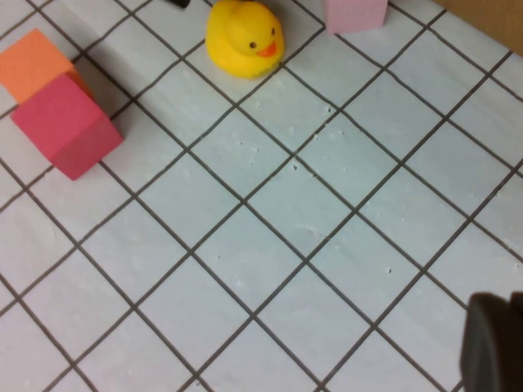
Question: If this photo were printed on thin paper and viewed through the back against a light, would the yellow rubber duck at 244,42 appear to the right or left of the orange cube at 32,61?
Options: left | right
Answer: left

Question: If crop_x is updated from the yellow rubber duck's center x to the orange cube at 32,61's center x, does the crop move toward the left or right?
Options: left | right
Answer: left

